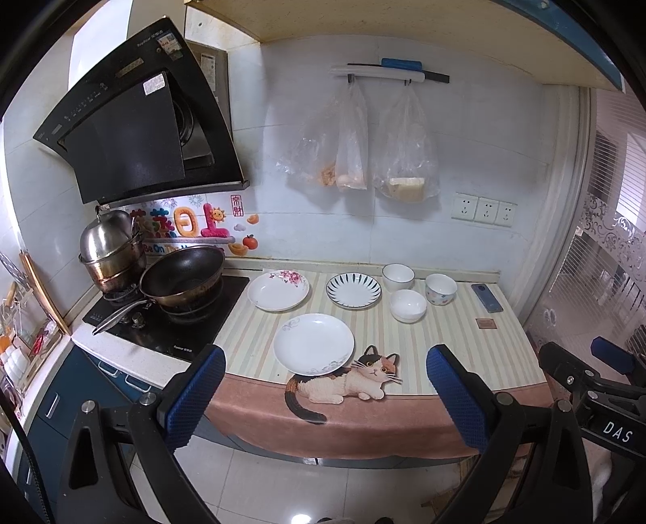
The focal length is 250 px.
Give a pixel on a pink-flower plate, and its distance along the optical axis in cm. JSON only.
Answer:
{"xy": [277, 290], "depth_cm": 83.5}

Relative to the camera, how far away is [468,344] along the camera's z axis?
0.618 metres

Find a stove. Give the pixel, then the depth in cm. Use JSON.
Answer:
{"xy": [170, 319], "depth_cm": 70.5}

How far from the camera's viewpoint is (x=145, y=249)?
973mm

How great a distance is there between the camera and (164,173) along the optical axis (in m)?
0.523

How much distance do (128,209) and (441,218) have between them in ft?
4.277

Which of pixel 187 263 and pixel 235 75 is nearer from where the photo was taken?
pixel 235 75

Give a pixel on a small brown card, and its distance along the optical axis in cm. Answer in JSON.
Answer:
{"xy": [485, 323], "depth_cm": 67.4}

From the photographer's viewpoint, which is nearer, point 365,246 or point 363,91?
point 363,91

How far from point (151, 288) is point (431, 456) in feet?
3.285

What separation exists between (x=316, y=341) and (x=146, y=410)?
2.013 feet

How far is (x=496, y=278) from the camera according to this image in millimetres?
833

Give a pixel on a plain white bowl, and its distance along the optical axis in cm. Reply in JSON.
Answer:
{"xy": [408, 305], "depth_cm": 73.8}

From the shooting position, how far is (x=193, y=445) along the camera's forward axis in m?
0.959

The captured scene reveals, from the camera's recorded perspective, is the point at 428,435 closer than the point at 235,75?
Yes

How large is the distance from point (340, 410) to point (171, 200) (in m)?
0.935

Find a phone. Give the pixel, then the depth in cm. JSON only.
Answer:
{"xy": [487, 297], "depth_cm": 76.9}

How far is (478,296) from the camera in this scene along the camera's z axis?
0.783 meters

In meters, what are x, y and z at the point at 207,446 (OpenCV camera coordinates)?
(-0.628, 0.924, 0.969)

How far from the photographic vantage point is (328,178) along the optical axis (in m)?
0.654

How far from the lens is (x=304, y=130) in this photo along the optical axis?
1.868ft

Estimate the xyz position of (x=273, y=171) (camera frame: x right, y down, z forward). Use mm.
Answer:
(-162, -321, 725)

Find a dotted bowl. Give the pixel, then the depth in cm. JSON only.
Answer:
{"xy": [441, 289], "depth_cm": 77.5}
